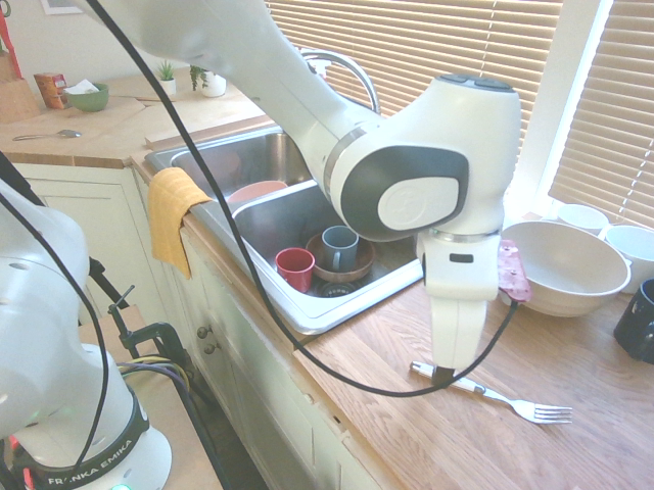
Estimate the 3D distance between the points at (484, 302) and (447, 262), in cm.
4.9
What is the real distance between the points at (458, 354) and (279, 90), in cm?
29.5
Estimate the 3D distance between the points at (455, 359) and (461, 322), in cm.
4.4
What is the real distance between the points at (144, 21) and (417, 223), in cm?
23.0
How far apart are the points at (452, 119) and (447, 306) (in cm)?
16.4
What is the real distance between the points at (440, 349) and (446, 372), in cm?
9.6
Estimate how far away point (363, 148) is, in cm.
31.8
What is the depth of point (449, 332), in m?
0.37
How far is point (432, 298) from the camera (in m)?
0.38
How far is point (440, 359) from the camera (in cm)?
38.8
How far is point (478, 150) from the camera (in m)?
0.33
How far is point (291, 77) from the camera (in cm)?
36.0
